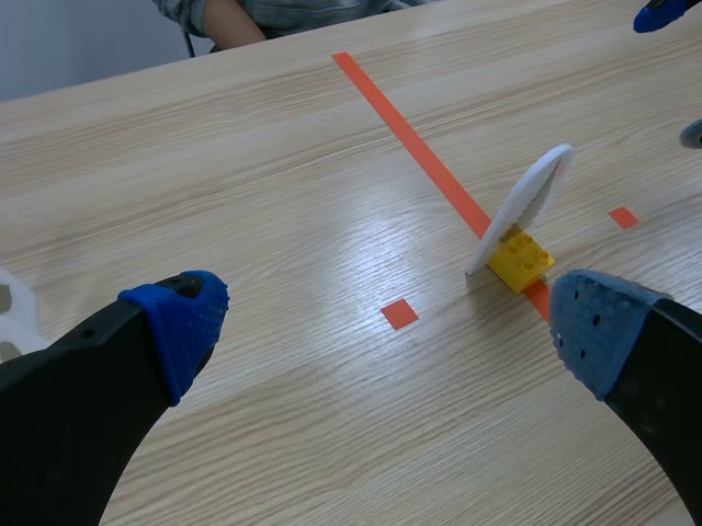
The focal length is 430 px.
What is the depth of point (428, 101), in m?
0.440
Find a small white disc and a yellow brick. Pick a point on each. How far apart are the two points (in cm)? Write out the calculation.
Small white disc: at (528, 203), depth ≈ 28.0 cm
Yellow brick: at (520, 262), depth ≈ 30.5 cm
Difference in the image plane ≈ 3.8 cm
Depth difference = 30.5 − 28.0 = 2.5 cm
Straight-line distance = √(difference in the image plane² + depth difference²) = √(3.8² + 2.5²) = 4.5 cm
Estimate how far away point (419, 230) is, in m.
0.347
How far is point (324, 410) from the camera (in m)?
0.269
